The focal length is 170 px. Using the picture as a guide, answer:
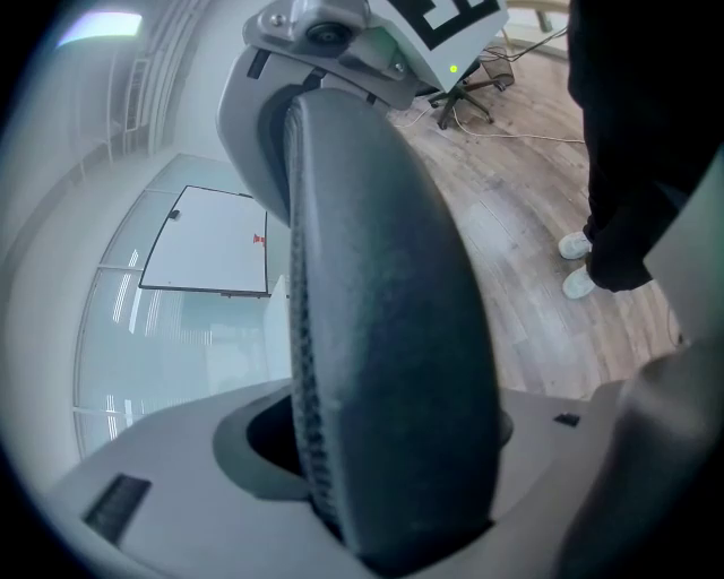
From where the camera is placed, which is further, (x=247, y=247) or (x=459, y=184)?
(x=247, y=247)

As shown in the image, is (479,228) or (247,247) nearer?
(479,228)

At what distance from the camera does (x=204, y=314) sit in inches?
39.08

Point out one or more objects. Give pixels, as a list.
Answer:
- thick padded backrest [385,338]

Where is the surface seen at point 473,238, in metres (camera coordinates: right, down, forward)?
(0.675, -0.316, 0.905)

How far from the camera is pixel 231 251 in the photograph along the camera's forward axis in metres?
1.106

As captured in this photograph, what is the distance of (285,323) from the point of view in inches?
36.73

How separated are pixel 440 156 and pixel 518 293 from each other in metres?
1.107

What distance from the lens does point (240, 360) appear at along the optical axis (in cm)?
102.0

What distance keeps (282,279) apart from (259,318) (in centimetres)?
49.6

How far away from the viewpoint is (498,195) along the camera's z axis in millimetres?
768

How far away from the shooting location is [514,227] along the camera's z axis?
28.47 inches

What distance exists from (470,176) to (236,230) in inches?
71.61

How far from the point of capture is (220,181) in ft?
5.322

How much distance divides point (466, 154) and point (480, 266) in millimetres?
799

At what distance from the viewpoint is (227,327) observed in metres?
1.072

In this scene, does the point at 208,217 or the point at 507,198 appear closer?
the point at 507,198

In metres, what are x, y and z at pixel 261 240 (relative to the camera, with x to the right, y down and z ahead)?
(-0.876, -0.437, 1.340)
